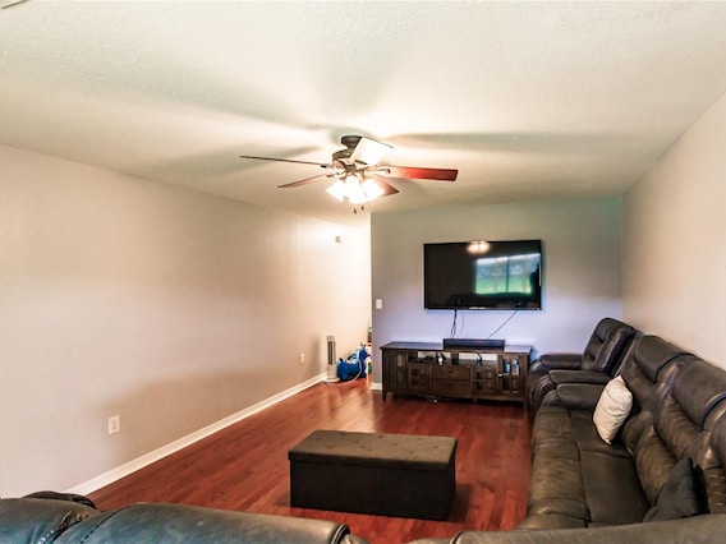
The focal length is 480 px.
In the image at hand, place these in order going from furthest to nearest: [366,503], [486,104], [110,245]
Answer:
[110,245], [366,503], [486,104]

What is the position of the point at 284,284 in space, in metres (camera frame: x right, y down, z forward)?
(-0.95, 0.15, 5.82)

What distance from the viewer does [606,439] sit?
278 centimetres

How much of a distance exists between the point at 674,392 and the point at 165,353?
361 cm

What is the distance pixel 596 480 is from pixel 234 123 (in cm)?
256

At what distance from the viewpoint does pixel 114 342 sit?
140 inches

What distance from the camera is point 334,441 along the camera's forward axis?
313 cm

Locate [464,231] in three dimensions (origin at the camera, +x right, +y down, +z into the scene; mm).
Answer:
(1221, -483, 5736)

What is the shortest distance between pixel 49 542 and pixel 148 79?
179cm

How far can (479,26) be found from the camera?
1.63 metres

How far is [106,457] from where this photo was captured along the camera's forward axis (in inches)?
136

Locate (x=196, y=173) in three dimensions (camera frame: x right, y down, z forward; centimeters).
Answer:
(-129, -77, 372)

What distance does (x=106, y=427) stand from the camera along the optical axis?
347 centimetres

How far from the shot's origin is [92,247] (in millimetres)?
3414

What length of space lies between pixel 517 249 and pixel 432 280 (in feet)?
3.39

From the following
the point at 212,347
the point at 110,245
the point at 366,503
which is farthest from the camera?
the point at 212,347

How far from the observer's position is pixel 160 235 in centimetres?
402

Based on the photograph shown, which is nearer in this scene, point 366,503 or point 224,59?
point 224,59

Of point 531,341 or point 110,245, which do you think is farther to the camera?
point 531,341

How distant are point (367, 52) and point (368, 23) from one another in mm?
207

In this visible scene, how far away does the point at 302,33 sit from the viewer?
5.52 feet

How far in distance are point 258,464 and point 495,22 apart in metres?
3.35

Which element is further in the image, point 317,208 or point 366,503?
point 317,208
